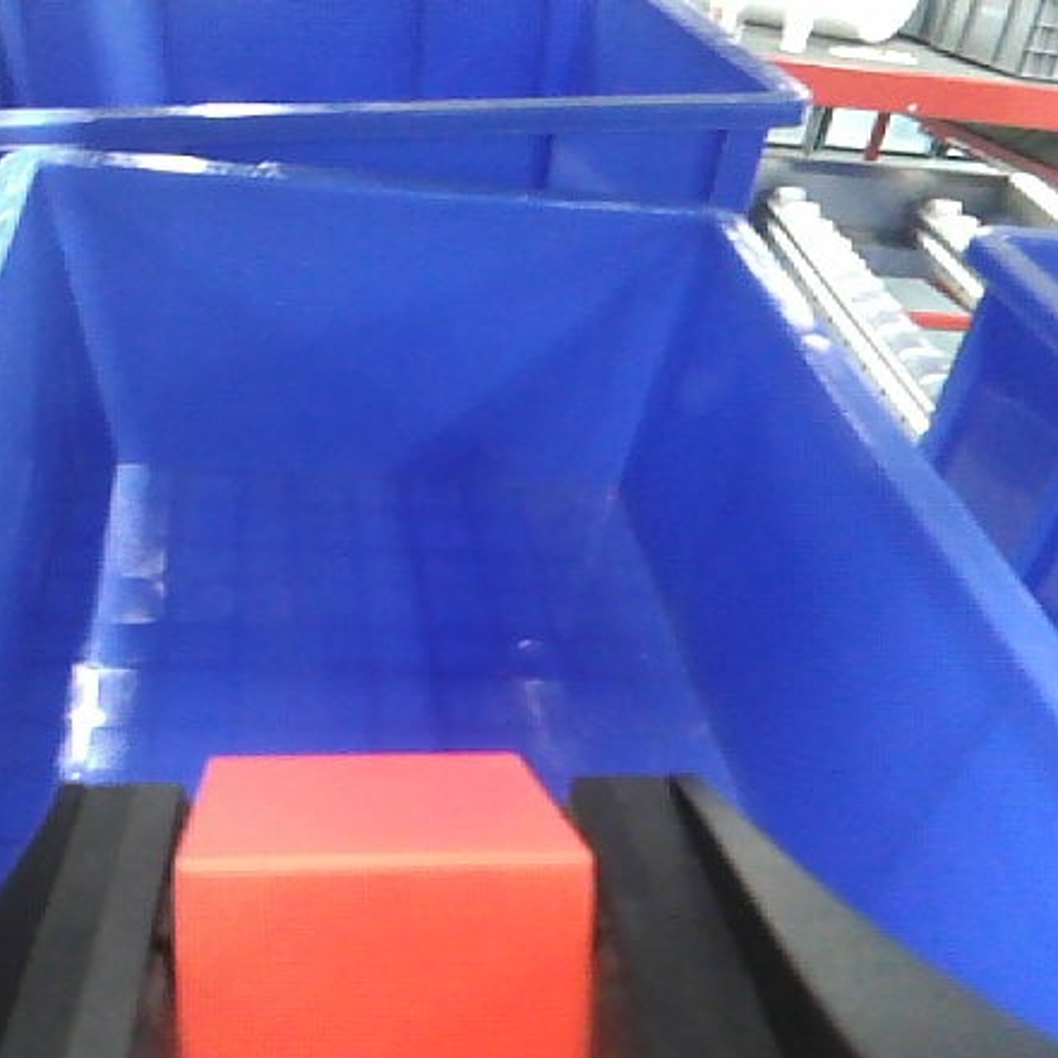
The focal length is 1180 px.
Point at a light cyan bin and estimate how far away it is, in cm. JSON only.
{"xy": [257, 457], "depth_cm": 65.2}
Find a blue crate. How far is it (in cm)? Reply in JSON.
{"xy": [567, 125], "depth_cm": 62.0}
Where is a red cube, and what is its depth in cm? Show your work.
Location: (385, 910)
Opposite edges: (176, 952), (591, 952)
Size in pixels = 591 − 176 = 415 px
Actual size ≈ 3.3 cm
Distance = focal length × actual size / size in pixels = 1180 × 3.3 / 415 = 9.4 cm
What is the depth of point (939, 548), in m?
0.383
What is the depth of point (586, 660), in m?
0.560
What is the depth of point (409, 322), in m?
0.610
